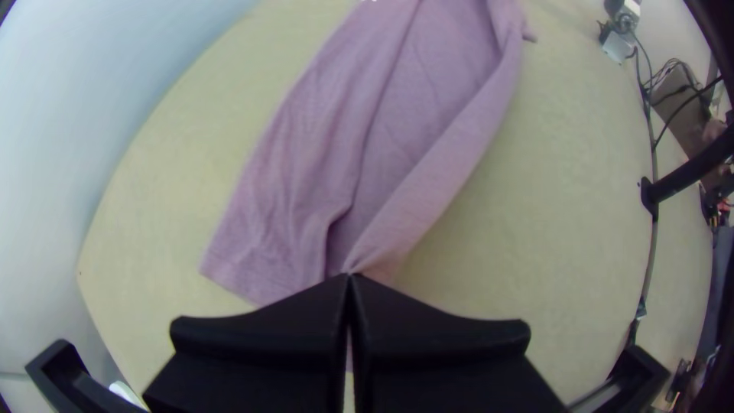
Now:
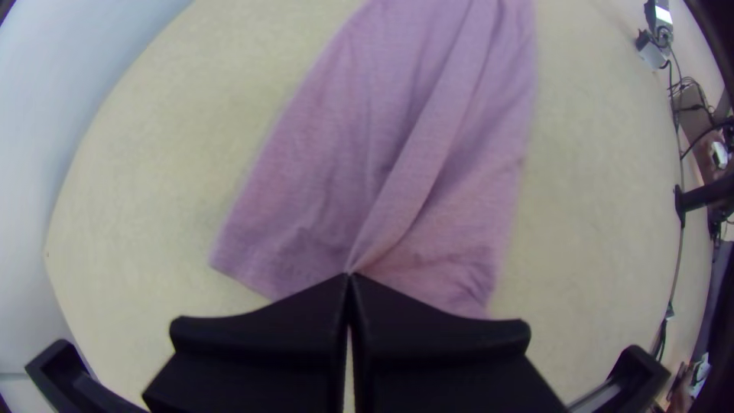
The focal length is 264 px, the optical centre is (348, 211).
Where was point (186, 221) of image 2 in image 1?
[187, 245]
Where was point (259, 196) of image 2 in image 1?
[229, 227]
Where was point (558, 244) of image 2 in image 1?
[456, 253]
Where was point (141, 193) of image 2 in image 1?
[157, 226]
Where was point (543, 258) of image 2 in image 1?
[439, 265]
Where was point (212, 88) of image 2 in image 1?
[202, 151]
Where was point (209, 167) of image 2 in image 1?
[201, 209]
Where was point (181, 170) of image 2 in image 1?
[183, 211]
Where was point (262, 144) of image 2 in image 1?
[232, 193]
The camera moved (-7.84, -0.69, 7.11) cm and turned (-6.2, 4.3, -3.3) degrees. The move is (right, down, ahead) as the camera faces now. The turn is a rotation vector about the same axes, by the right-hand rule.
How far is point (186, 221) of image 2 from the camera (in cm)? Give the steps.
In image 1: (187, 245)
Lens distortion: too large to triangulate
Depth by eye ≈ 16.9 cm
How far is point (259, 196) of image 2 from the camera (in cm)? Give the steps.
In image 1: (229, 227)
Lens distortion: too large to triangulate
Depth by eye ≈ 16.0 cm
